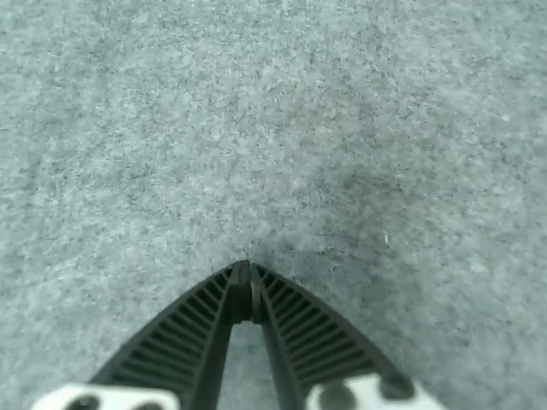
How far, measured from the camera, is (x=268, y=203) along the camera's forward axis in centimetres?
16.6

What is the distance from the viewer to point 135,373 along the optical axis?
8.2 centimetres

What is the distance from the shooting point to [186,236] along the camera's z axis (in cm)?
15.9

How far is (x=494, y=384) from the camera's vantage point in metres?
0.152

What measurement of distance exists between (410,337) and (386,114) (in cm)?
9.9

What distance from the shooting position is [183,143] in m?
0.171

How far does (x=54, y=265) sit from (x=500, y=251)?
7.26 inches

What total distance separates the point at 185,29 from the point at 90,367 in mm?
154

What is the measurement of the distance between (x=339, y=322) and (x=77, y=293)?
106 mm

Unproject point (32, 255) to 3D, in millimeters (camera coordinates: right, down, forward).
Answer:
(-94, 20, 152)

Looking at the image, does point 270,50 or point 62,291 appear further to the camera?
point 270,50

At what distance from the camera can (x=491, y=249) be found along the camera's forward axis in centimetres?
16.7

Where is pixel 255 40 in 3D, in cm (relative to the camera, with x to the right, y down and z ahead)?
(-0.8, -8.0, 18.8)

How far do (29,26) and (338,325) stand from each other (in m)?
0.193

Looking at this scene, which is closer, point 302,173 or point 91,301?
point 91,301

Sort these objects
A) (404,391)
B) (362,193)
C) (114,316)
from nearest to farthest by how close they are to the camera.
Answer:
(404,391) < (114,316) < (362,193)

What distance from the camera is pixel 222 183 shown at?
167 millimetres

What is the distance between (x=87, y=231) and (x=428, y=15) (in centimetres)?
19.5

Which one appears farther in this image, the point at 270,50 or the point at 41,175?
the point at 270,50

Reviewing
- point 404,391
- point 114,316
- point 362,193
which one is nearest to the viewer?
point 404,391

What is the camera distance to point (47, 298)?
14.8cm

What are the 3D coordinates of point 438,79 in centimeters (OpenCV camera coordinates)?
(8.2, -6.2, 19.0)

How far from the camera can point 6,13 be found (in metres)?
0.183
